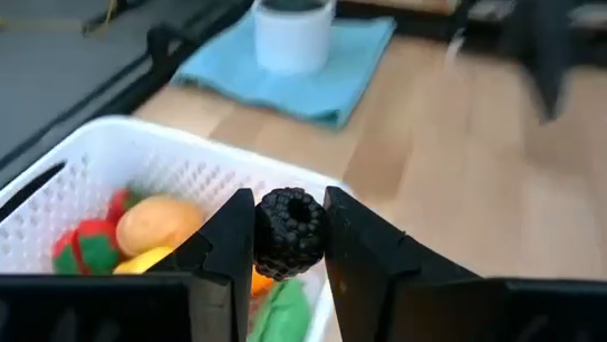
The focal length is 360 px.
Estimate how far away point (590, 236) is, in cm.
26.2
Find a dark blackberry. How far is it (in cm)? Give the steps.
Pixel: (289, 233)
Endpoints: (289, 277), (292, 187)
Size in the image = sqrt((292 - 289)^2 + (277 - 187)^2) = 90 px
Real size: about 2.4 cm
Distance = focal length * real size / size in the image = 360 * 2.4 / 90 = 9.6 cm
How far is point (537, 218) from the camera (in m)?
0.276
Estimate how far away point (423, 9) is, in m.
0.520
